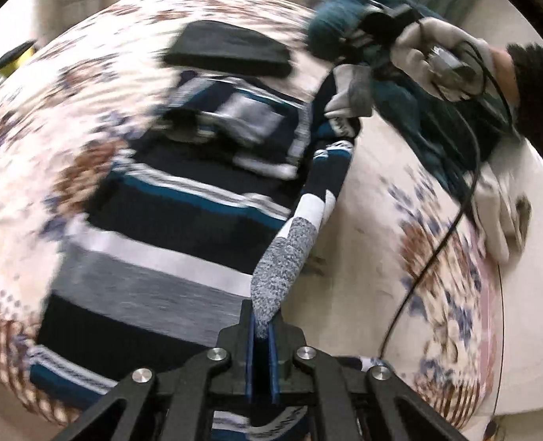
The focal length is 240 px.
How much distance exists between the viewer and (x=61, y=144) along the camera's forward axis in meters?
0.28

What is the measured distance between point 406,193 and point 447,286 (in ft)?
0.71

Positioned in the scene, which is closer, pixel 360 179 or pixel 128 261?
pixel 128 261

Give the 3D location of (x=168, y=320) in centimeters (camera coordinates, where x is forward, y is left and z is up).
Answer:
(19.4, 9.4, -9.1)

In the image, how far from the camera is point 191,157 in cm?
30.3

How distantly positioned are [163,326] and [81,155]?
0.30 m

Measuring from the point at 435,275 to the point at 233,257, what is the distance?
0.39m

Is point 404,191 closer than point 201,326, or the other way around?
point 201,326

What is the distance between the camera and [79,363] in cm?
14.3

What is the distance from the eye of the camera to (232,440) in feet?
0.51

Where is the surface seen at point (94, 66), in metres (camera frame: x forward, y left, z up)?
(0.409, 0.453, 0.423)

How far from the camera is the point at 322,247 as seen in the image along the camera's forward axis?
1.103 feet

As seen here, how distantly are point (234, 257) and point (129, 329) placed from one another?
0.13m

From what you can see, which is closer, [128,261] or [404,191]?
[128,261]

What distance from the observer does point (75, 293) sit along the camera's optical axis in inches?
6.88

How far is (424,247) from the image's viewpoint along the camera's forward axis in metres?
0.41

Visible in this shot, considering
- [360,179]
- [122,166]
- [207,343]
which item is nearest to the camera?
[207,343]

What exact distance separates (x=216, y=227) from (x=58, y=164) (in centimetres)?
29.8

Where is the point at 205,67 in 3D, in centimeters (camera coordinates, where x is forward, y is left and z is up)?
(47.3, 14.7, 36.3)

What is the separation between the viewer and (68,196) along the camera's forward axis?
0.837 ft

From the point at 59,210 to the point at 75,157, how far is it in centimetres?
9.6

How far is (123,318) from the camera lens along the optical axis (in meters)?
0.18

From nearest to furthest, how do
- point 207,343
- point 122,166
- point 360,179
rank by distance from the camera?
point 207,343, point 122,166, point 360,179
